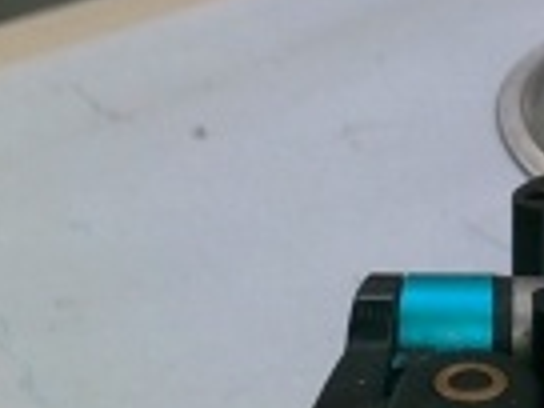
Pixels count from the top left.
the spot at (6, 182) depth value ... 12.7 inches
proximity winner the spot at (74, 302) vs the spot at (142, 162) ... the spot at (74, 302)
camera depth of the spot at (42, 270) ... 11.3 inches
the spot at (62, 294) depth value ... 10.9 inches
estimated depth of the spot at (186, 250) ... 11.2 inches
the spot at (66, 354) camera range ... 10.1 inches
distance from the spot at (62, 294) to the spot at (42, 270) ... 0.5 inches
